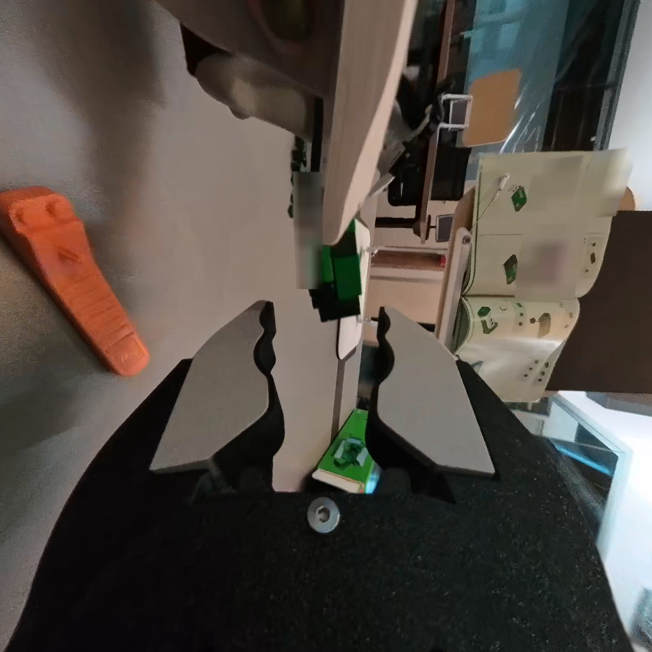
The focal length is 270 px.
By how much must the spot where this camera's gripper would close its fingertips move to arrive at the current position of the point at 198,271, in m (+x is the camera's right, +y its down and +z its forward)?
(-0.072, -0.021, 0.011)

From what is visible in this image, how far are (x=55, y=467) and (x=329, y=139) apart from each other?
146mm

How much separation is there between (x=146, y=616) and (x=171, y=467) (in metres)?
0.025

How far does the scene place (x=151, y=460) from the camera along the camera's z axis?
0.062 metres

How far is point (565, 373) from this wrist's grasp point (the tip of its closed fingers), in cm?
51.6

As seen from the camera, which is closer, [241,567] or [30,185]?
[241,567]

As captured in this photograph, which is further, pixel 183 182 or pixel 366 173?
pixel 183 182

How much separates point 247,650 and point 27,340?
11.0cm

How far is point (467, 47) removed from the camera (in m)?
3.353

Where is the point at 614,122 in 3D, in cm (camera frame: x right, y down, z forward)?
(303.6, -214.5, 288.3)

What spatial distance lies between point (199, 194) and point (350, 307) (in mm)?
109

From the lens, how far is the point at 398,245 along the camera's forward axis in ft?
12.216

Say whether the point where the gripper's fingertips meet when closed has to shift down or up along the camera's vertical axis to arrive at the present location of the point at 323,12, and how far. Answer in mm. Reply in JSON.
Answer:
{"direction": "up", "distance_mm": 60}

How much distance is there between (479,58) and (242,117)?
192.94 inches

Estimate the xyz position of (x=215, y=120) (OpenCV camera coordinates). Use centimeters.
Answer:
(-6.1, -11.4, 15.2)

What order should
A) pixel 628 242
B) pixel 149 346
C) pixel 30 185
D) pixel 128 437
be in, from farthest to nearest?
pixel 628 242 > pixel 149 346 > pixel 30 185 > pixel 128 437

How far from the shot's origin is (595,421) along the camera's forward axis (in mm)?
2592

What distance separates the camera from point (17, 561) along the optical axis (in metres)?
0.095

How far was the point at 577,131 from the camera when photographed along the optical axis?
10.046ft

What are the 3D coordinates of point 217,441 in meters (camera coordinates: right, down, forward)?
(-0.026, 0.028, 0.065)

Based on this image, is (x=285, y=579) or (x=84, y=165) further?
(x=84, y=165)

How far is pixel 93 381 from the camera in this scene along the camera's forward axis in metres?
0.110

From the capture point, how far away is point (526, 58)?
3.157 m

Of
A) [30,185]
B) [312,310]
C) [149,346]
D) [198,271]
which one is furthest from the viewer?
[312,310]

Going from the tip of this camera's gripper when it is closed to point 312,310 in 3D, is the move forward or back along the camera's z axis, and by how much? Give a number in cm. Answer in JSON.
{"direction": "forward", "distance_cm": 18.0}

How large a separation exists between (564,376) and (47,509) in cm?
61.9

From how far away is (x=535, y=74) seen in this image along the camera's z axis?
3.147 m
